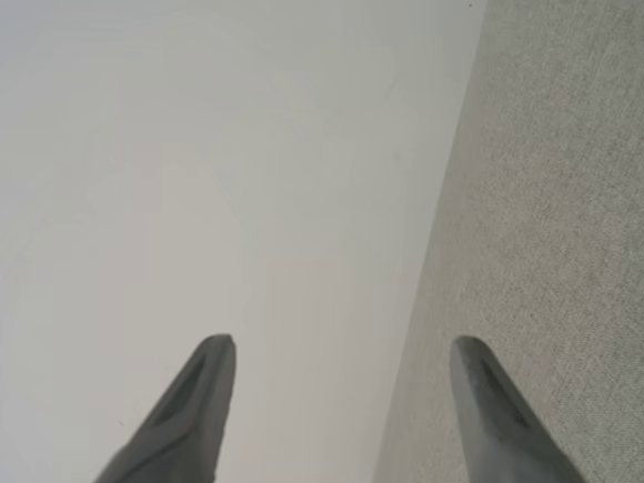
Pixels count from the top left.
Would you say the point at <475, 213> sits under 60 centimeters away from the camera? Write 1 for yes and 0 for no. 1
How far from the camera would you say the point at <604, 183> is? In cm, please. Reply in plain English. Around 19.3 centimeters.
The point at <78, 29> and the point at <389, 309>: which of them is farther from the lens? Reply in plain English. The point at <389, 309> is further away.
